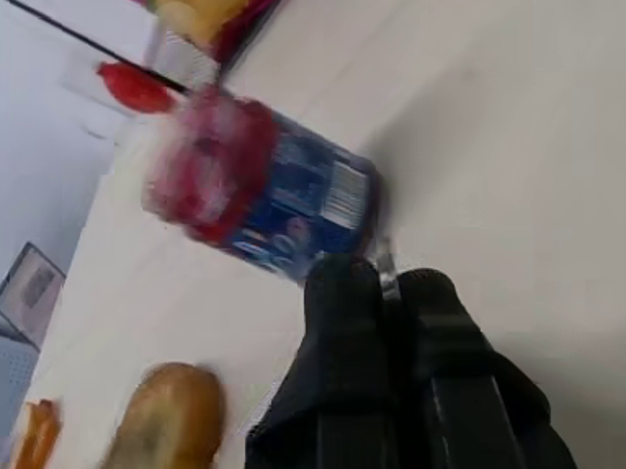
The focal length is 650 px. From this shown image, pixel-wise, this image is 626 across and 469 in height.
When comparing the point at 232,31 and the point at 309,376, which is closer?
the point at 309,376

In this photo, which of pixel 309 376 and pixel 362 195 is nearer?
pixel 309 376

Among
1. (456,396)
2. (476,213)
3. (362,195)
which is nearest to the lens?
(456,396)

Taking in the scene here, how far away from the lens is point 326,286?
0.302 feet

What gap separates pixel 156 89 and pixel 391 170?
513 millimetres

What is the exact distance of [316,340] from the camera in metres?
0.077

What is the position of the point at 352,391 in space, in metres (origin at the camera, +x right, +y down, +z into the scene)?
(0.004, 0.016, 0.066)

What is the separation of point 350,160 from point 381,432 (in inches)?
7.89

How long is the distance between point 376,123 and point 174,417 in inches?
6.61

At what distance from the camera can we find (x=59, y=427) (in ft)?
1.968

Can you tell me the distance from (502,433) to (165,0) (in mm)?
524

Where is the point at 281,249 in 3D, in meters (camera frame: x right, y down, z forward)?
(-0.012, 0.006, 0.247)

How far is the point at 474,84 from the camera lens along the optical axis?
0.243m

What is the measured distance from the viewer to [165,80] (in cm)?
57.6

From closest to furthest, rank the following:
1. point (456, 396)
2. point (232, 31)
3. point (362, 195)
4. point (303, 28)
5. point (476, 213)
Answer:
point (456, 396) < point (476, 213) < point (362, 195) < point (303, 28) < point (232, 31)

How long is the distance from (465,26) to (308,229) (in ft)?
0.350

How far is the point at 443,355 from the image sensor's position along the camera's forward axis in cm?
7.2

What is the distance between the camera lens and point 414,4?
31.7 centimetres

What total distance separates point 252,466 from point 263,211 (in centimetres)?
17.5

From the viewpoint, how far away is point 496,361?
0.236ft

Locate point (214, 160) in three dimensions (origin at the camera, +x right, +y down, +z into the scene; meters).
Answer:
(-0.035, -0.026, 0.232)

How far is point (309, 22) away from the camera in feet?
1.472

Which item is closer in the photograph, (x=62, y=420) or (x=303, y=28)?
(x=303, y=28)
